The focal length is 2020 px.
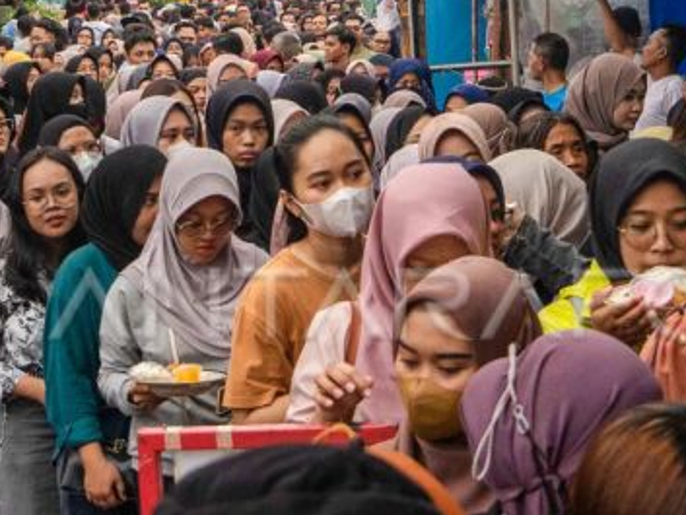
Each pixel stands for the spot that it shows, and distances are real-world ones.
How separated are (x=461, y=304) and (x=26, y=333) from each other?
3014mm

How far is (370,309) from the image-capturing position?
16.1 ft

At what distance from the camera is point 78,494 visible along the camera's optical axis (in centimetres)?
613

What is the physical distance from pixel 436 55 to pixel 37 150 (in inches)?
570

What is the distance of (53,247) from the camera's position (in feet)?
22.7

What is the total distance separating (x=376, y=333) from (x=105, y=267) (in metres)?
1.78

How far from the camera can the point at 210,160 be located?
619 centimetres

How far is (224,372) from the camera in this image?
598 centimetres

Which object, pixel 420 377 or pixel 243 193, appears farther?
pixel 243 193

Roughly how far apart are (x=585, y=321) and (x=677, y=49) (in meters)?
5.74

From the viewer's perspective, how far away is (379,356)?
15.5ft

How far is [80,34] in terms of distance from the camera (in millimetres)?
24541

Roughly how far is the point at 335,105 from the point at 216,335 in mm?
4618

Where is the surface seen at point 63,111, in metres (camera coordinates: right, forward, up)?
(-1.53, 11.24, 0.80)

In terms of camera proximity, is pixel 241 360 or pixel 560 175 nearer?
pixel 241 360

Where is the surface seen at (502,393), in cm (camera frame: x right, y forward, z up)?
(27, 343, -23)

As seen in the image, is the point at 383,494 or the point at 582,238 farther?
the point at 582,238

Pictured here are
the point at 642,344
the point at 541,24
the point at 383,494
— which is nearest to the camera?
the point at 383,494

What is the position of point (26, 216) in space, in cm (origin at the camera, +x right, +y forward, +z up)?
(-107, 695, 14)

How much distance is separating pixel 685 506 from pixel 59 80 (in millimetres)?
9063

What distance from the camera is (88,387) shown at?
20.2 feet

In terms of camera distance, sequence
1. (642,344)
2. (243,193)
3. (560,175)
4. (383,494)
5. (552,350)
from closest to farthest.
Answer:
1. (383,494)
2. (552,350)
3. (642,344)
4. (560,175)
5. (243,193)

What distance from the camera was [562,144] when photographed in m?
7.89
